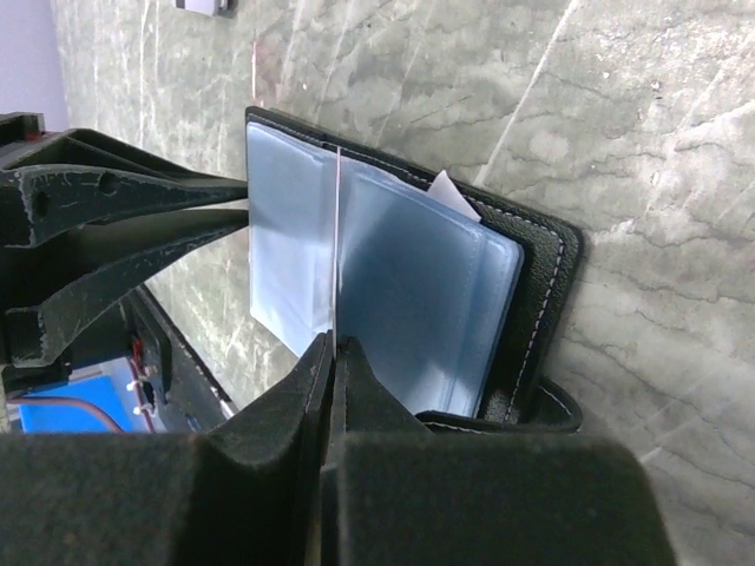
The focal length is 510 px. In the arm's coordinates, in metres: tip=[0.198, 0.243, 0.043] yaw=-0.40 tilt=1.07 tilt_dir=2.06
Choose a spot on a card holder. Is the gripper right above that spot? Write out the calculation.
Card holder: at (516, 401)
Spot straight below the gripper: (398, 328)
Offset right in the image ≈ 0.044 m
Offset up in the image ≈ -0.006 m
Image right, in the arm's axes = (cos(yaw), sin(yaw)) = (cos(-0.40), sin(-0.40)) = (0.921, -0.389)
Image up, in the arm's axes = (-sin(yaw), cos(yaw)) = (0.389, 0.921)
Move = offset right * image right + offset up * image up = 0.044 * (0.921, -0.389) + (-0.006) * (0.389, 0.921) = (0.038, -0.023) m
Target = tip + move = (0.198, 0.243) + (0.038, -0.023) = (0.236, 0.220) m
Length of the move = sqrt(0.038^2 + (-0.023)^2) = 0.044 m
Lined up (within 0.02 m)? 0.044 >= 0.02, so no
